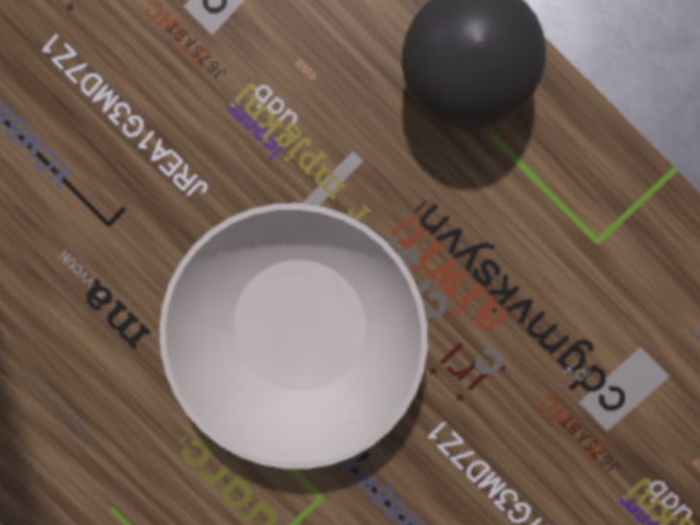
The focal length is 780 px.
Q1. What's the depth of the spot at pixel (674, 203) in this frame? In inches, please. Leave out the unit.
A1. 16.1

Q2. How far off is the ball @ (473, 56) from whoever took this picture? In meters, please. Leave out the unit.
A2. 0.342

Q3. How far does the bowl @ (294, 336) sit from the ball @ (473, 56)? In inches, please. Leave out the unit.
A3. 6.8

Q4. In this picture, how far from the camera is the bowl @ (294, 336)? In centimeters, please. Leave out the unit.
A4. 42.1

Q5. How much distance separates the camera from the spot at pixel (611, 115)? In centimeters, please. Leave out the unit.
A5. 40.7

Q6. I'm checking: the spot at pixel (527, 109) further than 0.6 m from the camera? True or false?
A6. False.

